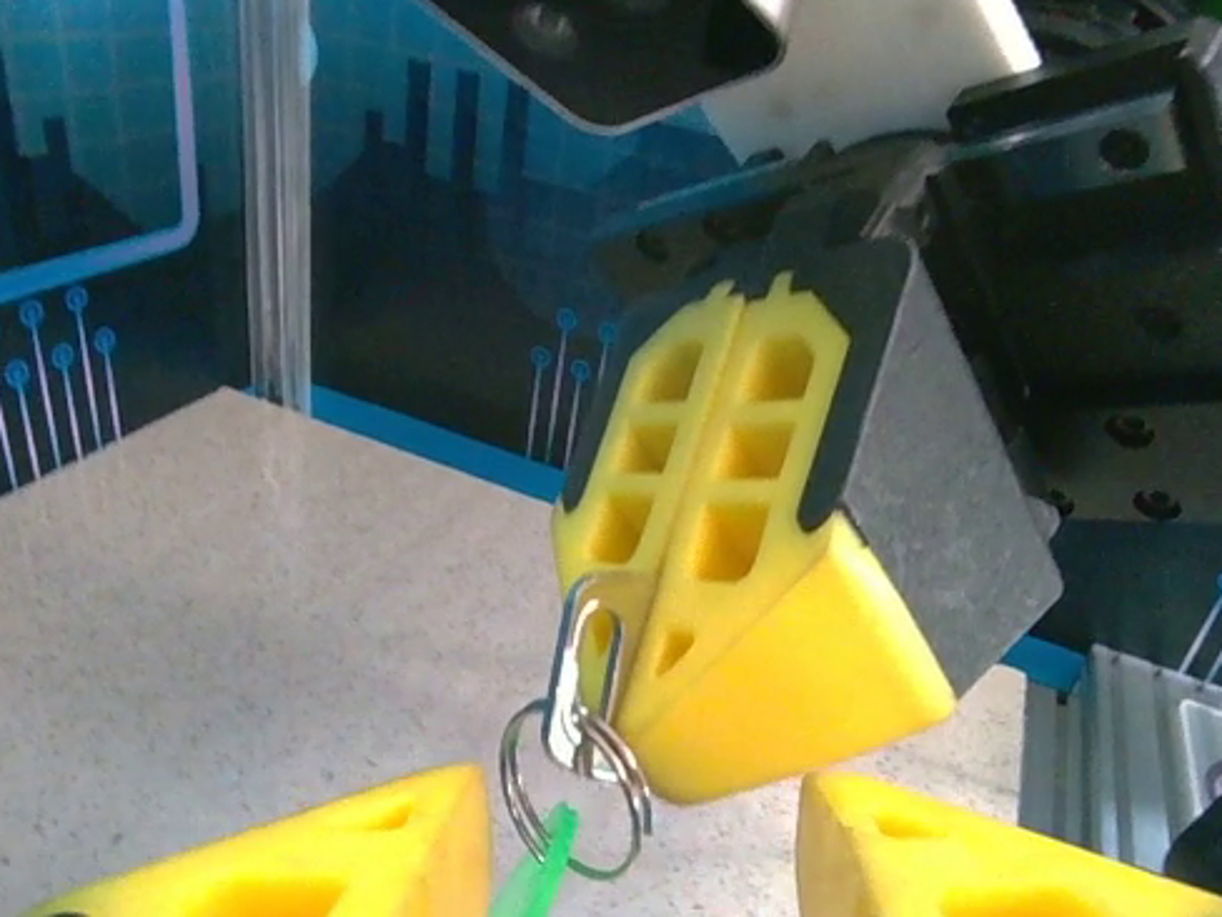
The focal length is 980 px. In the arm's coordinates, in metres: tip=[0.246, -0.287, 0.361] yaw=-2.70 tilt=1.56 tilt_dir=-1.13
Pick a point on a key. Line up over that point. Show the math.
Key: pixel (584, 662)
Going straight down, the gripper lands: below the picture
Error right in the picture ≈ -0.007 m
Error up in the picture ≈ 0.029 m
Picture right, in the arm's axes = (cos(yaw), sin(yaw)) = (cos(-2.70), sin(-2.70)) = (-0.904, -0.427)
Picture up, in the arm's axes = (-sin(yaw), cos(yaw)) = (0.427, -0.904)
Move = error right · picture right + error up · picture up = -0.007 · (-0.904, -0.427) + 0.029 · (0.427, -0.904) = (0.019, -0.023) m
New position = tip + move = (0.246, -0.287) + (0.019, -0.023) = (0.265, -0.310) m
Distance to move = √(0.019² + (-0.023)²) = 0.030 m
Lined up before the move (within 0.02 m)? 0.030 ≥ 0.02, so no
